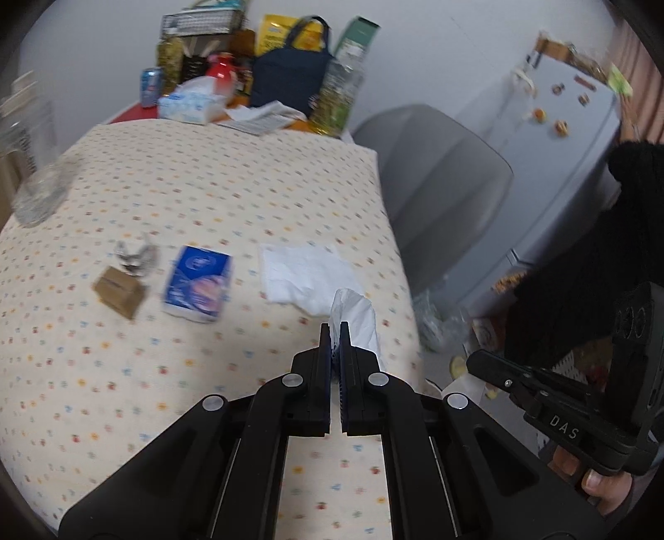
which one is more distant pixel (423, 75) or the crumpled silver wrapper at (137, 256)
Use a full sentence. Between pixel (423, 75) and the crumpled silver wrapper at (137, 256), the more distant from the lens is pixel (423, 75).
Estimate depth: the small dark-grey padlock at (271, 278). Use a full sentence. No small dark-grey padlock in view, so I can't say.
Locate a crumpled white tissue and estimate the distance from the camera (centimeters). (357, 320), 15 cm
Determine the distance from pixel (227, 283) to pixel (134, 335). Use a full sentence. A string stretched from pixel (227, 283) to pixel (134, 335) would measure 11 cm.
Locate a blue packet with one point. (198, 283)
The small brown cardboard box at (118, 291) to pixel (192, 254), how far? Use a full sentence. A string stretched from the small brown cardboard box at (118, 291) to pixel (192, 254) would measure 8 cm.
